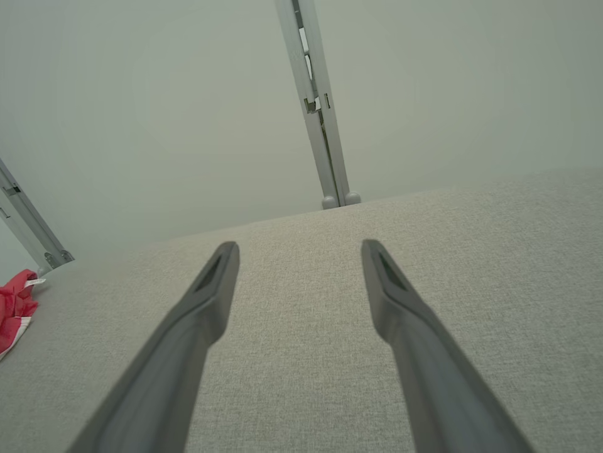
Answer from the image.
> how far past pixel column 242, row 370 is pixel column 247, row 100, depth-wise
0.490m.
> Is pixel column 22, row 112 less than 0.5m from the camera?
No.
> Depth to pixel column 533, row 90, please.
0.673m.
